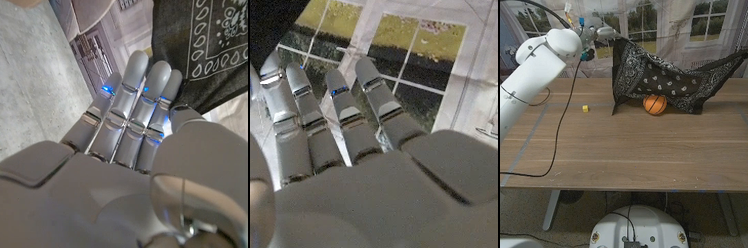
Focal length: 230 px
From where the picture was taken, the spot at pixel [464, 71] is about 444mm away.
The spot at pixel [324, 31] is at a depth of 474mm.
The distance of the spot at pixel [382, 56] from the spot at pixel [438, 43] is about 96mm.
